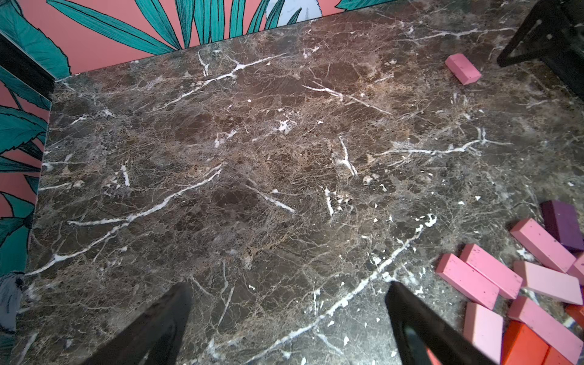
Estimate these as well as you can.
the spot at pixel x=297, y=316 observed depth: 9.9in
estimated depth of the spot at pixel x=367, y=54: 16.7in
the spot at pixel x=267, y=116 depth estimate: 14.4in
the spot at pixel x=373, y=349/the spot at pixel x=405, y=33 farther from lens: the spot at pixel x=405, y=33
the spot at pixel x=255, y=340 distance to camera: 9.5in
the spot at pixel x=256, y=331 distance to camera: 9.6in
the spot at pixel x=255, y=340 ↔ the spot at pixel x=373, y=349 distance: 5.4in
